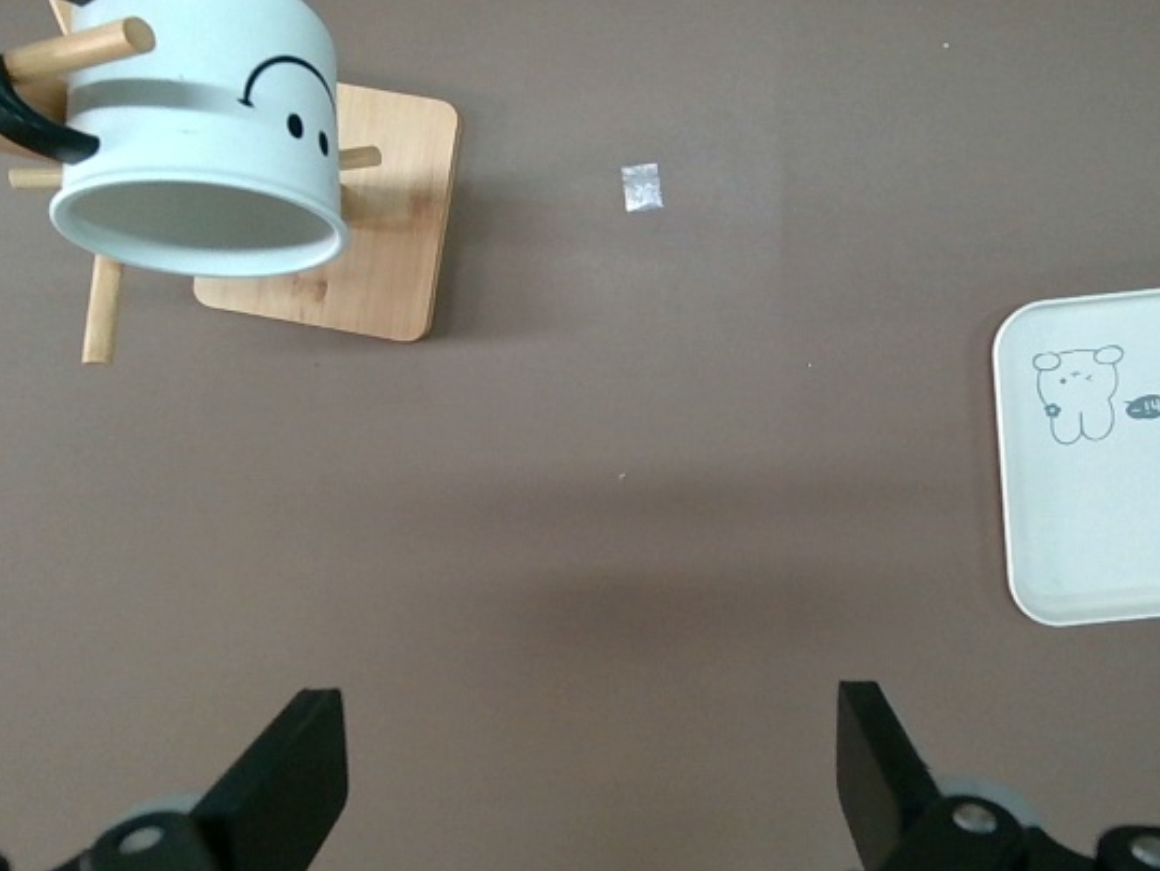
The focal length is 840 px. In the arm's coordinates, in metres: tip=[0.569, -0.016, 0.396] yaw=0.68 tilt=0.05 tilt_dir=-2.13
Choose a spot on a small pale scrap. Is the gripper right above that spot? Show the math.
Small pale scrap: pixel (641, 188)
Spot straight below the gripper: (662, 419)
Gap right in the image ≈ -0.011 m
Gap up in the image ≈ 0.153 m
Image right, in the arm's axes = (cos(yaw), sin(yaw)) = (cos(0.68), sin(0.68)) = (0.778, 0.629)
Image up, in the arm's axes = (-sin(yaw), cos(yaw)) = (-0.629, 0.778)
Move = gap right * image right + gap up * image up = -0.011 * (0.778, 0.629) + 0.153 * (-0.629, 0.778) = (-0.105, 0.112) m
Goal = tip + move = (0.569, -0.016) + (-0.105, 0.112) = (0.464, 0.096) m
Length of the move = sqrt((-0.105)^2 + 0.112^2) = 0.154 m
Lined up (within 0.02 m)? 0.154 >= 0.02, so no
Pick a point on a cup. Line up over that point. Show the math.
Cup: pixel (201, 121)
Spot straight below the gripper: (662, 419)
Gap right in the image ≈ -0.137 m
Gap up in the image ≈ 0.140 m
Image right, in the arm's axes = (cos(yaw), sin(yaw)) = (cos(0.68), sin(0.68)) = (0.778, 0.629)
Image up, in the arm's axes = (-sin(yaw), cos(yaw)) = (-0.629, 0.778)
Move = gap right * image right + gap up * image up = -0.137 * (0.778, 0.629) + 0.140 * (-0.629, 0.778) = (-0.195, 0.023) m
Goal = tip + move = (0.569, -0.016) + (-0.195, 0.023) = (0.374, 0.007) m
Length of the move = sqrt((-0.195)^2 + 0.023^2) = 0.196 m
Lined up to begin with (within 0.02 m)? 0.196 >= 0.02, so no
